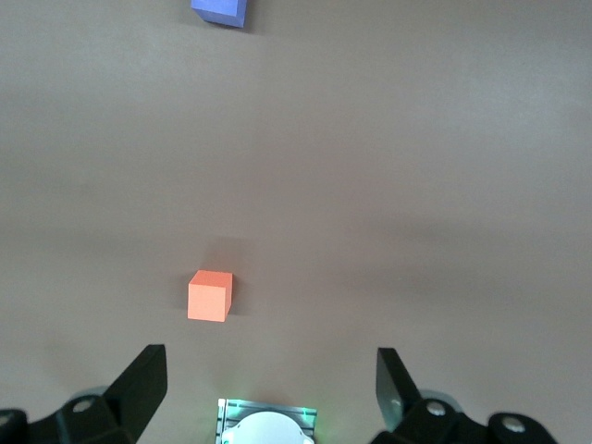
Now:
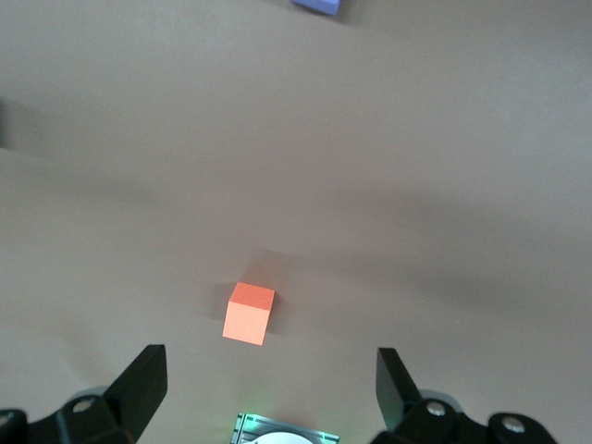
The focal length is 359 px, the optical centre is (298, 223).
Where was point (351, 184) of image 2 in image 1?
[282, 167]
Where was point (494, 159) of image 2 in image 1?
[398, 128]
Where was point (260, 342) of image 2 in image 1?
[223, 319]
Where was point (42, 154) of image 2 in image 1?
[9, 177]
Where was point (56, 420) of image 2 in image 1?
on the gripper
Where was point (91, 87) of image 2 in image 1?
[46, 113]
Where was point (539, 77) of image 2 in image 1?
[419, 55]
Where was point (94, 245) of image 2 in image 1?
[66, 255]
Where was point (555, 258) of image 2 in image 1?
[470, 208]
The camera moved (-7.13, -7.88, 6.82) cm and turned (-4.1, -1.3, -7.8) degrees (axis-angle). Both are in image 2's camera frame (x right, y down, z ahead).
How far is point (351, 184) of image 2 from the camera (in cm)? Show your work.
In image 1: (282, 167)
Lens distortion: small
Corrected for the turn = (282, 167) rotated by (4.1, 1.3, 7.8) degrees = (300, 139)
Disparity in x = 300 - 351 = -51 px
Pixels from centre = 300 - 298 = 2 px
Depth = (focal length * move right - pixels from centre * move ahead) / disparity = (359 * (-7.13) - 2 * 6.82) / (-51) = (-2559.67 - 13.64) / (-51) = -2573.31 / (-51) = 50.5 cm
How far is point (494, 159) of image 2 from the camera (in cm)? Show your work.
In image 1: (398, 128)
Lens distortion: small
Corrected for the turn = (398, 128) rotated by (4.1, 1.3, 7.8) degrees = (423, 115)
Disparity in x = 423 - 494 = -71 px
Pixels from centre = 423 - 298 = 125 px
Depth = (focal length * move right - pixels from centre * move ahead) / disparity = (359 * (-7.13) - 125 * 6.82) / (-71) = (-2559.67 - 852.5) / (-71) = -3412.17 / (-71) = 48.1 cm
